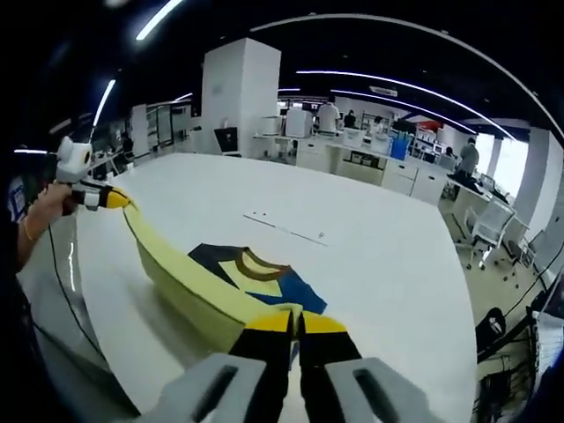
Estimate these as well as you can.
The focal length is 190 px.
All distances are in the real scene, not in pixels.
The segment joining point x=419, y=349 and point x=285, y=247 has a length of forty centimetres.
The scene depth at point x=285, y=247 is forty-seven centimetres.
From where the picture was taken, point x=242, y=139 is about two hundred sixty-four centimetres away.
